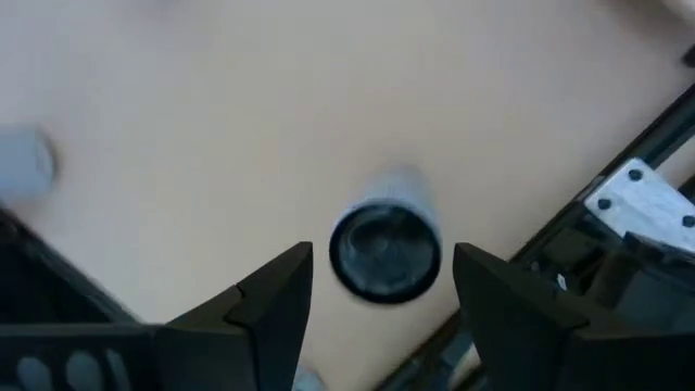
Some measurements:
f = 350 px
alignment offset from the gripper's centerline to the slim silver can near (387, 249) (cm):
0.5 to the right, 2.2 down
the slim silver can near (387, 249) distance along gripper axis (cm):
4.5
